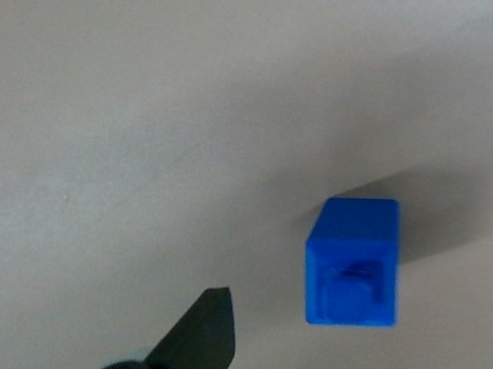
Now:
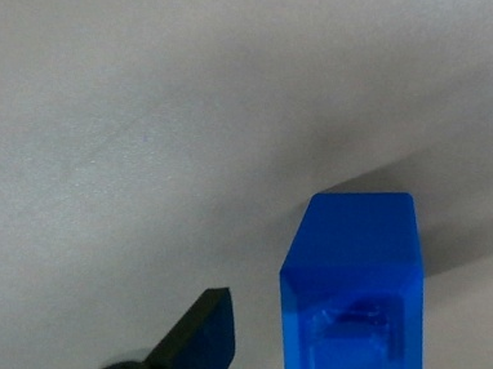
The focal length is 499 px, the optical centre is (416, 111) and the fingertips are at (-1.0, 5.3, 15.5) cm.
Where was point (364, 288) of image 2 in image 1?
[359, 255]
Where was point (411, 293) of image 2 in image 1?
[388, 260]
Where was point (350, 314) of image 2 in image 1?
[349, 271]
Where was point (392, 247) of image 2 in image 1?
[380, 232]
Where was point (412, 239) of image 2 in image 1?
[395, 227]
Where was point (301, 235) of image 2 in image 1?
[319, 222]
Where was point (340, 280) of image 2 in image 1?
[343, 249]
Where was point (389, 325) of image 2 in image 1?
[374, 280]
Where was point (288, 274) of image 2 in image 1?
[310, 244]
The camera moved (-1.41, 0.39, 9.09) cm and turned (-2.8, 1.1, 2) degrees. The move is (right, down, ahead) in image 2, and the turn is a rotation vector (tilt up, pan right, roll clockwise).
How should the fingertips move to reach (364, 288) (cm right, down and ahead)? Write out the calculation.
Match in image 1: (359, 255)
Lens distortion: small
Without the rotation = (359, 255) rotated by (2.8, -1.1, -2) degrees = (355, 231)
Shift in y = 231 - 288 = -57 px
Pixels from centre = 231 - 111 = 120 px
Depth = (focal length * move down - pixels from centre * move ahead) / shift = (499 * 0.39 - 120 * 9.09) / (-57) = (194.61 - 1090.8) / (-57) = -896.19 / (-57) = 15.7 cm
Right of the camera = (x - centre x) * depth / focal length = (364 - 416) * 15.7 / 499 = -1.6 cm
Down from the camera = (y - centre y) * depth / focal length = (288 - 111) * 15.7 / 499 = 5.6 cm
Offset = (right, down, depth) - fingertips = (-1.6, 5.6, 15.7) - (-1.0, 5.3, 15.5) = (-0.6, 0.3, 0.2) cm
Between the fingers? yes
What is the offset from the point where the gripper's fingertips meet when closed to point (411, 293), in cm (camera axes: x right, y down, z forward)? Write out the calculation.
Match in image 1: (388, 260)
Lens distortion: small
Without the rotation = (388, 260) rotated by (2.8, -1.1, -2) degrees = (384, 235)
Shift in y = 235 - 293 = -58 px
Pixels from centre = 235 - 111 = 124 px
Depth = (focal length * move down - pixels from centre * move ahead) / shift = (499 * 0.39 - 124 * 9.09) / (-58) = (194.61 - 1127.16) / (-58) = -932.55 / (-58) = 16.1 cm
Right of the camera = (x - centre x) * depth / focal length = (411 - 416) * 16.1 / 499 = -0.2 cm
Down from the camera = (y - centre y) * depth / focal length = (293 - 111) * 16.1 / 499 = 5.9 cm
Offset = (right, down, depth) - fingertips = (-0.2, 5.9, 16.1) - (-1.0, 5.3, 15.5) = (0.8, 0.6, 0.6) cm
Between the fingers? maybe
